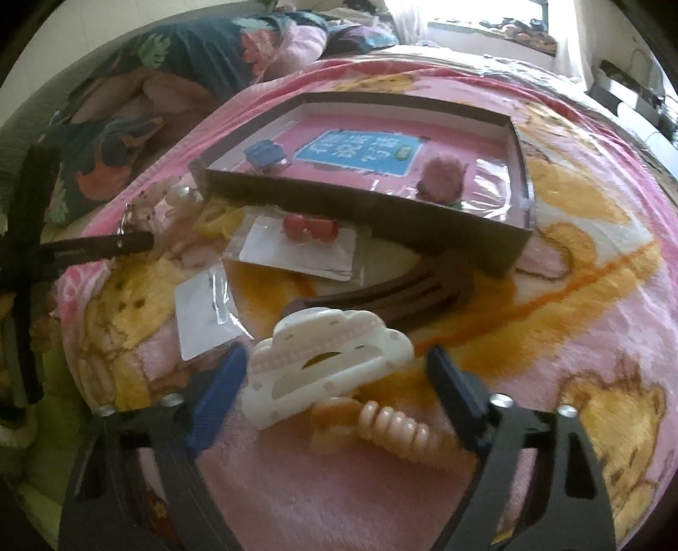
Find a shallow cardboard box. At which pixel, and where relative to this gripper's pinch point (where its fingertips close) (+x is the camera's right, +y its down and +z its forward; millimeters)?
(373, 212), offset (21, -77, 25)

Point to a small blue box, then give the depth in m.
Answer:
(265, 154), 0.226 m

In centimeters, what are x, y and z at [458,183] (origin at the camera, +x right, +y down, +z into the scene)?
(8.7, -6.8, 16.3)

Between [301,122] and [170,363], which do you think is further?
[301,122]

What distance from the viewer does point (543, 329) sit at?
0.12 metres

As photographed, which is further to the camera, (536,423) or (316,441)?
(316,441)

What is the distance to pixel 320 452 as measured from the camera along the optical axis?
0.313 ft

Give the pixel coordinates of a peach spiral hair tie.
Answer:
(398, 432)

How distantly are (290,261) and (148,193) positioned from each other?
0.17 m

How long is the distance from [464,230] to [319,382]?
0.359 ft

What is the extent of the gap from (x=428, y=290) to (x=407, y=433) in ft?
0.25

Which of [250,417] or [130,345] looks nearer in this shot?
[250,417]

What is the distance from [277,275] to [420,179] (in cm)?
13.0

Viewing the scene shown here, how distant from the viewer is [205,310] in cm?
13.8

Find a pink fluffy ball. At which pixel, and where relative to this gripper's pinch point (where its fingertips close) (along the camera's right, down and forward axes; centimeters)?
(441, 176), offset (7.5, -11.0, 3.8)

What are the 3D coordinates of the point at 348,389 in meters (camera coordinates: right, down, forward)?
(0.005, 0.045, 0.098)

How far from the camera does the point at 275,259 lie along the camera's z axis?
0.502 feet

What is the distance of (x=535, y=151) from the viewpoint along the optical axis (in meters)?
0.23

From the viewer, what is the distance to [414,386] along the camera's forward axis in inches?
4.39

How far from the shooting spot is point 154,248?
0.670 ft

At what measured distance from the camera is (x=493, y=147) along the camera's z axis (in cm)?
23.0
